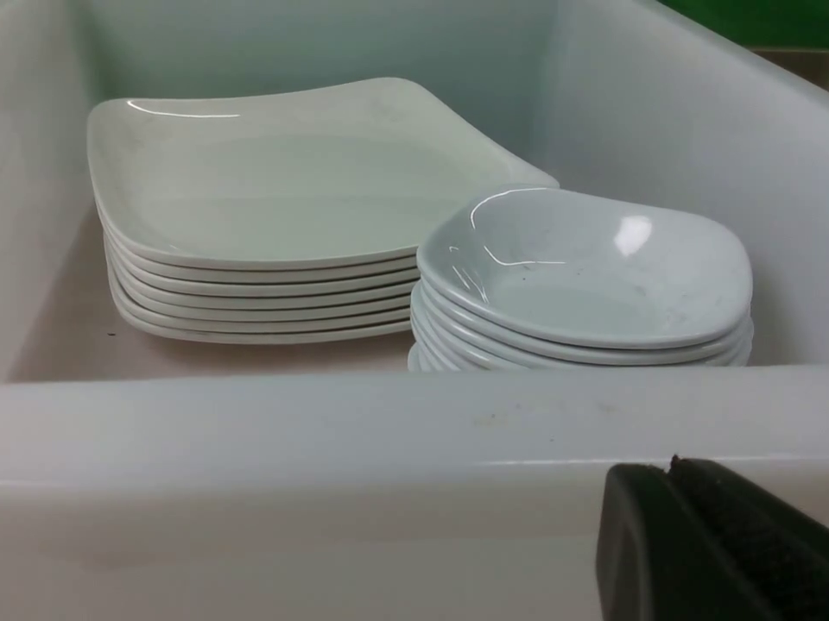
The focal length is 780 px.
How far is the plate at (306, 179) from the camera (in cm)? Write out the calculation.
Actual size ≈ 23.5 cm
Edges: (95, 194), (520, 159)
Size in pixels = √((520 − 95)² + (194 − 159)²) = 426 px
Depth = focal length × actual size ÷ size in pixels = 780 × 23.5 ÷ 426 = 43.0 cm
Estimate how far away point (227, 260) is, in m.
0.341
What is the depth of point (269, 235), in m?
0.395
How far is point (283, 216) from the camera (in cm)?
41.7
